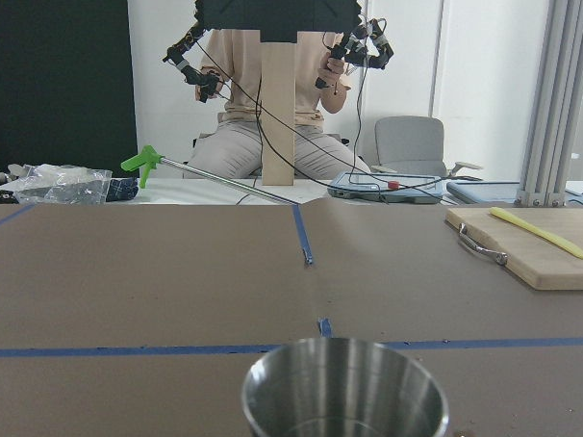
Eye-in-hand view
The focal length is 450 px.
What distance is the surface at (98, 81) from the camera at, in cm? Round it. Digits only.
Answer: 231
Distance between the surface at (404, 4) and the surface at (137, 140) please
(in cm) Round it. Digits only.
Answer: 165
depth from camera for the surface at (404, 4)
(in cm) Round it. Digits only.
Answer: 244
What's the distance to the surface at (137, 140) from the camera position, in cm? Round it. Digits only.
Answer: 247
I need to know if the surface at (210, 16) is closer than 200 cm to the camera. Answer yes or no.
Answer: yes
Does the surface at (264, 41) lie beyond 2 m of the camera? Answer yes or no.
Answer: no
